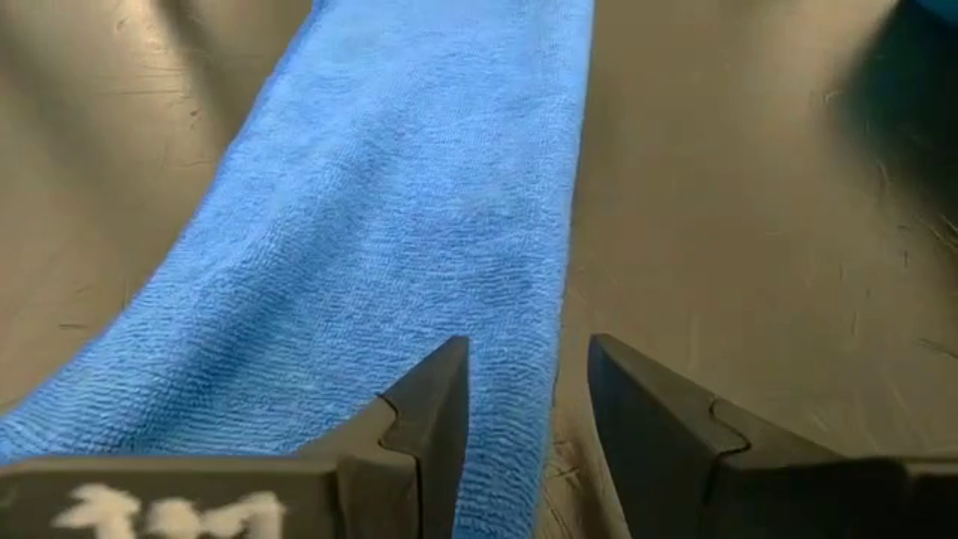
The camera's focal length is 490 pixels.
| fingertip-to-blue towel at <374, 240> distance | 78 mm |
